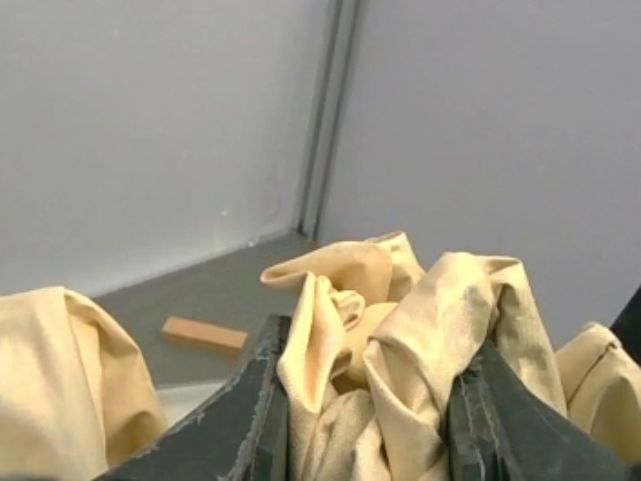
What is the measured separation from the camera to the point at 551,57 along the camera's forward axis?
0.76 metres

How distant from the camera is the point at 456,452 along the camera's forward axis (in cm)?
8.7

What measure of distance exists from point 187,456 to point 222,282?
2.545ft

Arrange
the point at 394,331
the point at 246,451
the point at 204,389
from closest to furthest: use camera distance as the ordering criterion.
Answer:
the point at 246,451
the point at 394,331
the point at 204,389

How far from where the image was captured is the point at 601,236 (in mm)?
756

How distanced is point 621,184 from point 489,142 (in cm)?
15.3

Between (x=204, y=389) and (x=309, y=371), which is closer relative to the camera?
(x=309, y=371)

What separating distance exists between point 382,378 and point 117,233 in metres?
0.74

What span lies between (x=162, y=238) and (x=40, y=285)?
0.14m

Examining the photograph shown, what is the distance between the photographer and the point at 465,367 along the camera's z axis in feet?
0.38

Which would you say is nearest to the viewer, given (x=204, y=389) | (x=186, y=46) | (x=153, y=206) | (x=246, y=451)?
(x=246, y=451)

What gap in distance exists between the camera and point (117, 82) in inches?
29.14

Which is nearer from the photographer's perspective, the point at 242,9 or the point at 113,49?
the point at 113,49

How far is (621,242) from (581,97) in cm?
14.7

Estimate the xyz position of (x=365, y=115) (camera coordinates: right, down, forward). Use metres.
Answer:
(0.056, -0.149, 0.934)

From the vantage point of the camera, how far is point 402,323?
110 mm

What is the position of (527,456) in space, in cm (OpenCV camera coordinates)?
(2.2, 2.3, 8.3)

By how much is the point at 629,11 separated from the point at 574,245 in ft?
0.77

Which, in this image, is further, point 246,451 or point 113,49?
point 113,49

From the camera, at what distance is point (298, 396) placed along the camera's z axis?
111 millimetres

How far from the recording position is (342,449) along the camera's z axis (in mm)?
101

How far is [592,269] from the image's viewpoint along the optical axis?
2.526ft

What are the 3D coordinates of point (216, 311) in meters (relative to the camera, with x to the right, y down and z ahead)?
(-0.102, 0.072, 0.808)
